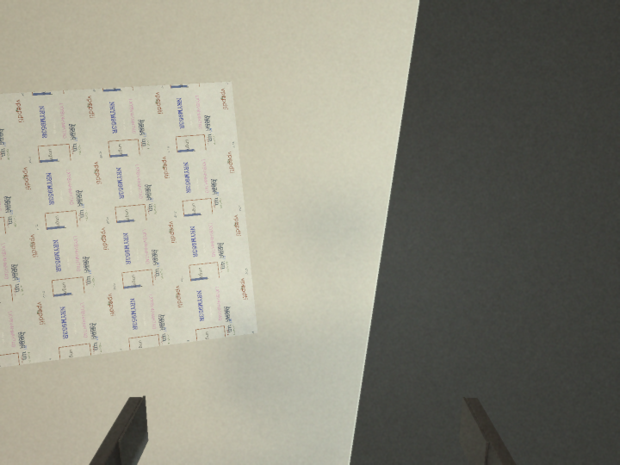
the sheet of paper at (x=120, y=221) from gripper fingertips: 30.8 cm
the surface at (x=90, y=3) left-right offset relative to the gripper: Left: 17.1 cm
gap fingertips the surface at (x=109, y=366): 30.5 cm
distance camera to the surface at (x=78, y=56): 44.1 cm
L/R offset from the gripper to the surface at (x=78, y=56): Left: 17.9 cm
